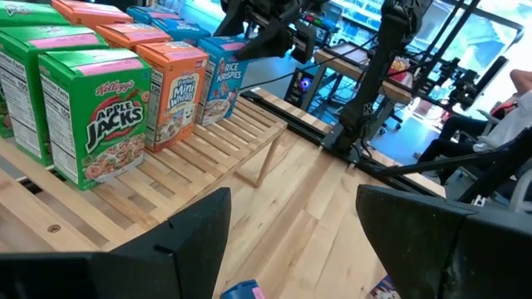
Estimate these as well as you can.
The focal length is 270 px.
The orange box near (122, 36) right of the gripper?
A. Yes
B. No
B
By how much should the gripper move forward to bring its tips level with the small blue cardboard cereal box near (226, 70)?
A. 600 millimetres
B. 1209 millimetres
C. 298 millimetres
C
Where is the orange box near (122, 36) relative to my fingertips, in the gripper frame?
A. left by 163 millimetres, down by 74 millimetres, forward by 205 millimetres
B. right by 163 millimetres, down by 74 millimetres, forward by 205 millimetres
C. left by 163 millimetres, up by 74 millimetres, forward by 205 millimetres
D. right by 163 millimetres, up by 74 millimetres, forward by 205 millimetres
C
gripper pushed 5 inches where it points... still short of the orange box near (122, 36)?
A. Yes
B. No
A
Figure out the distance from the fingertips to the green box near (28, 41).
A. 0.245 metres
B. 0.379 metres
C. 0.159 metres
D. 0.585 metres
A
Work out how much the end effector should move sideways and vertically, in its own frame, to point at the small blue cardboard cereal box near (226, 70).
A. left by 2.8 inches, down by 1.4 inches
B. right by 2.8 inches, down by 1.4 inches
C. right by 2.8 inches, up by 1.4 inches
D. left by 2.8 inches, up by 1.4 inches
D
